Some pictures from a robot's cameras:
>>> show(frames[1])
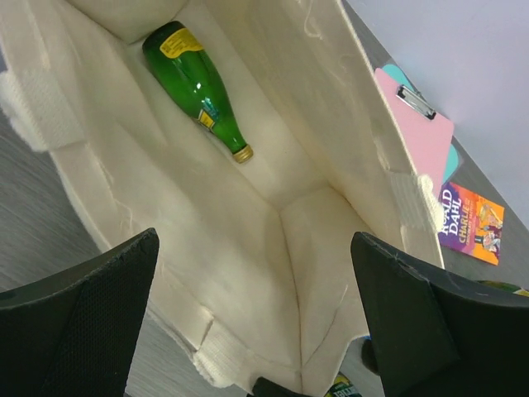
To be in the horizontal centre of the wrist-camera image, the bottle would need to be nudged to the right.
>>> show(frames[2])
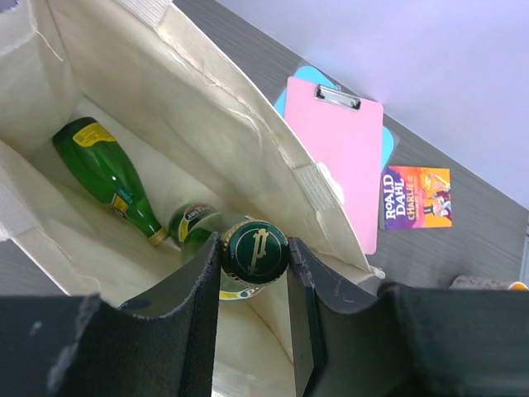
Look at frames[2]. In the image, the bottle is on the left.
